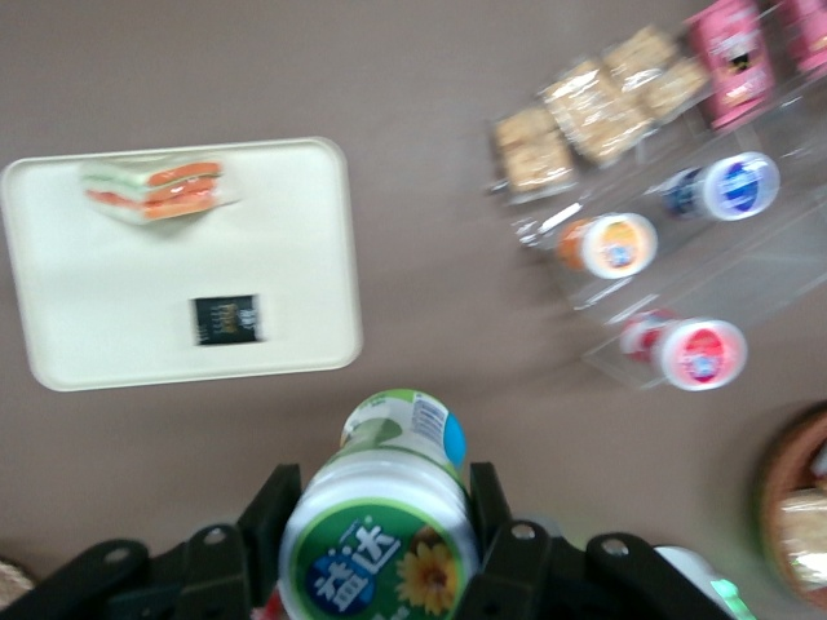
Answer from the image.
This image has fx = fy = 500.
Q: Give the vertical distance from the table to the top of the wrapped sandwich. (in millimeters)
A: 97
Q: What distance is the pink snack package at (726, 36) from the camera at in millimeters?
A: 506
